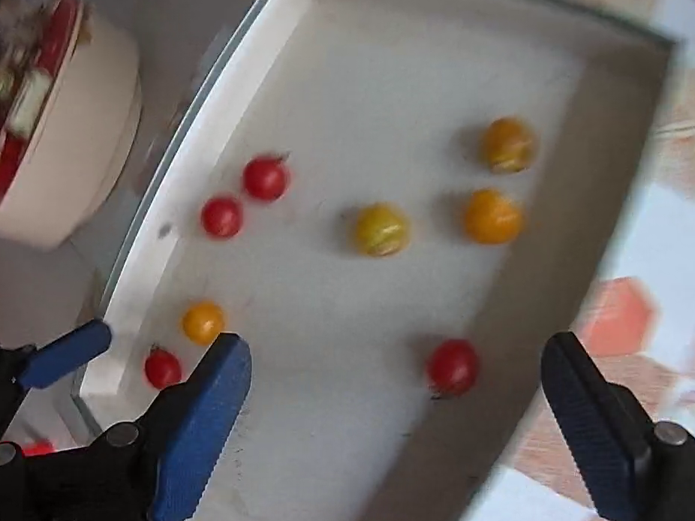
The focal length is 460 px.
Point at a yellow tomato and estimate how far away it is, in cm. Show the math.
Location: (491, 214)
Endpoints: (464, 216), (523, 216)
Apparent size = 523 - 464 = 59 px
Actual size ~ 2.2 cm
Depth = focal length * actual size / apparent size = 460 * 2.2 / 59 = 17.2 cm
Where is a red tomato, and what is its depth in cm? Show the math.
Location: (453, 366)
Endpoints: (426, 367), (479, 367)
Apparent size = 479 - 426 = 53 px
Actual size ~ 2.0 cm
Depth = focal length * actual size / apparent size = 460 * 2.0 / 53 = 17.4 cm
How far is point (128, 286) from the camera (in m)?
0.23
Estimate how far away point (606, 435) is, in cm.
7.2
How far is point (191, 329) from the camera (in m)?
0.20
